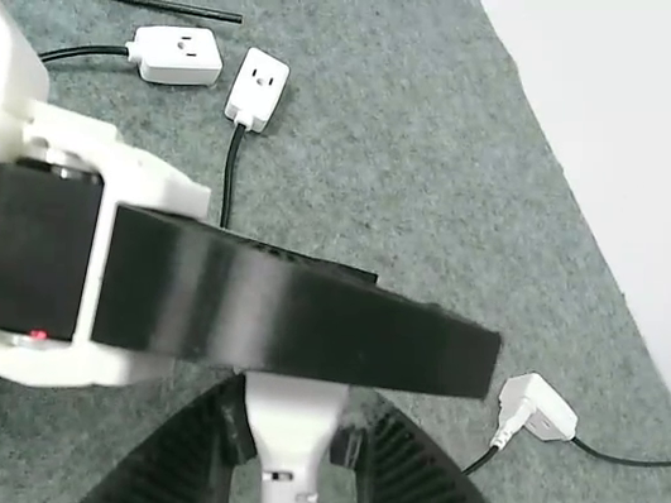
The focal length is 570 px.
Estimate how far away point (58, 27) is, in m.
0.35
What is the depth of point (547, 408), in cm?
39.1
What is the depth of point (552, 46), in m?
0.49
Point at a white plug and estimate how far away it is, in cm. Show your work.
Pixel: (175, 56)
Opposite edges: (129, 55), (219, 55)
Span in pixels = 219 - 129 = 90 px
True span ≈ 5.5 cm
Distance = focal length * true span / span in pixels = 570 * 5.5 / 90 = 34.8 cm
